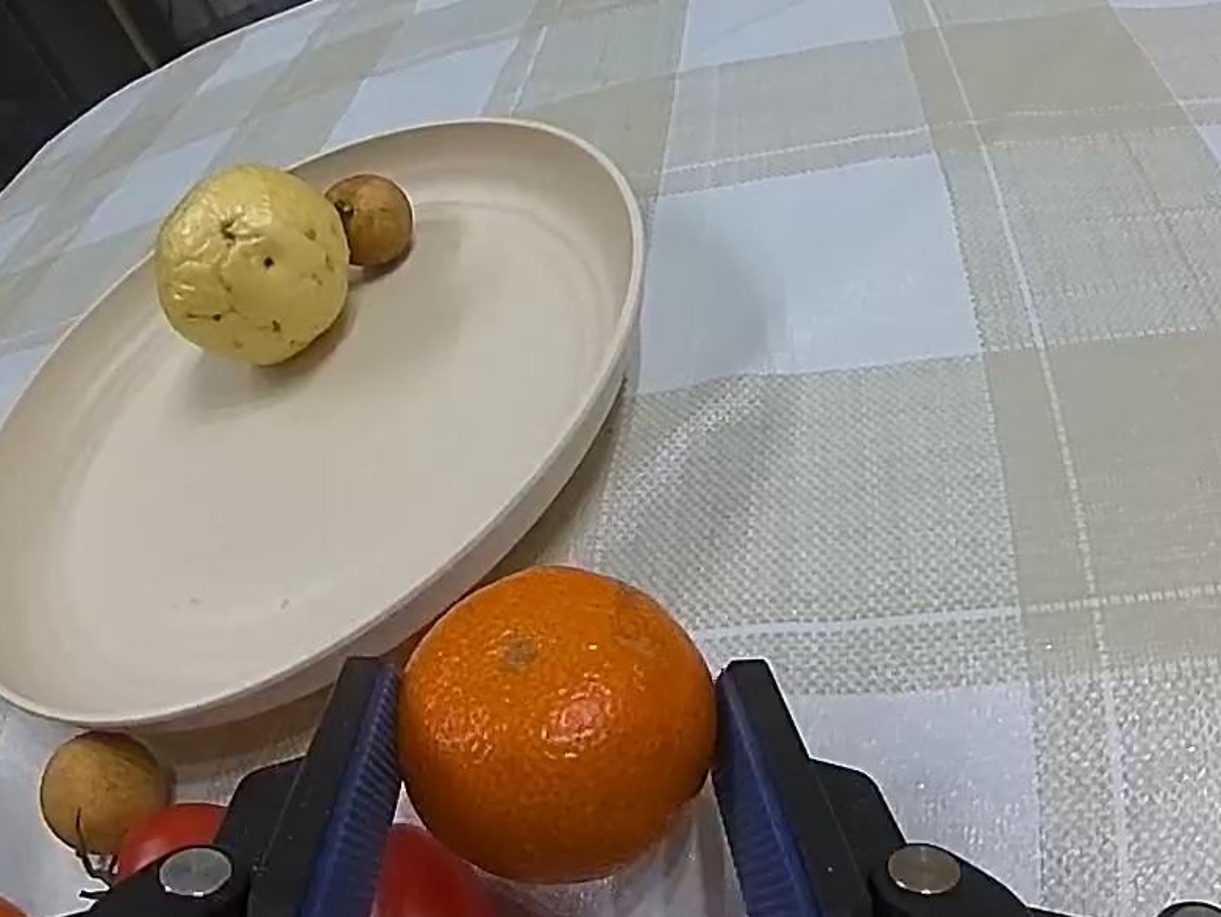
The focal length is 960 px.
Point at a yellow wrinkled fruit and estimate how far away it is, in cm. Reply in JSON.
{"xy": [253, 269], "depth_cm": 22.5}
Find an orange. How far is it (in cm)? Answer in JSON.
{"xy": [558, 745], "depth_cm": 10.2}
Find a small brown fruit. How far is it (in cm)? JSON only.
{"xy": [373, 222], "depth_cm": 26.2}
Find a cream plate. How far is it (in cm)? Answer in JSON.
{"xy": [230, 535], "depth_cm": 21.8}
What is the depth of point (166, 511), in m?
0.23
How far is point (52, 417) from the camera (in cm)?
26.2
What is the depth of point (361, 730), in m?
0.10
